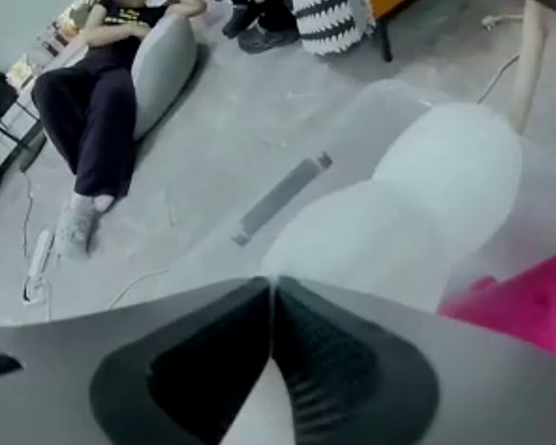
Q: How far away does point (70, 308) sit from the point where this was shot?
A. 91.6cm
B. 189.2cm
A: A
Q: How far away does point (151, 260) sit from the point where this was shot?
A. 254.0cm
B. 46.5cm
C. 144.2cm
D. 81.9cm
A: D
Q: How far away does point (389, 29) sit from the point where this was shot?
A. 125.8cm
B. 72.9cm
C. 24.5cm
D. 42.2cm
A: B
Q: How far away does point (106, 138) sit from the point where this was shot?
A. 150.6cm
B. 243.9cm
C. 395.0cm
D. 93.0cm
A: D
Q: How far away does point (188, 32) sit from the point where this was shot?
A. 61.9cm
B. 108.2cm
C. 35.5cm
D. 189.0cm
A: B
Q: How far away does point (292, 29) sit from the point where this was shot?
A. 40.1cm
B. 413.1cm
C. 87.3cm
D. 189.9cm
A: C
